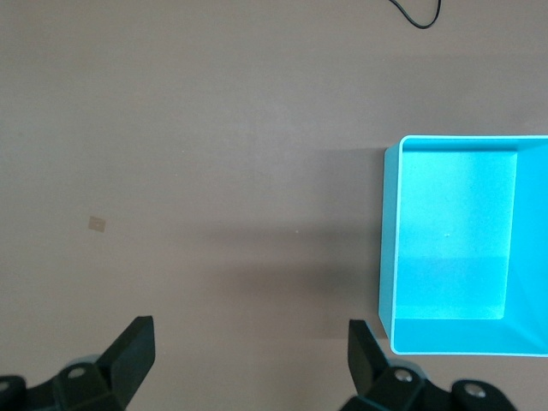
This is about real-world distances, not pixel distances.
How far from the point at <354, 342> is the point at <221, 21>?
Approx. 55.3 cm
How far from the point at <270, 333> is the point at <399, 62>?
Approx. 50.8 cm
How far from the point at <251, 277> is the point at <429, 285>?
Approx. 30.8 cm
Which one is closer to the lens, the point at <354, 342> or the point at <251, 277>, in this image?
The point at <354, 342>
Looking at this photo, what's the depth of the point at <221, 21>?
Approx. 53.8 cm
How much distance separates the camera from the point at <115, 128>?
Approx. 56.0 cm
What's the depth to the point at <429, 285>?
Approx. 56.8 cm
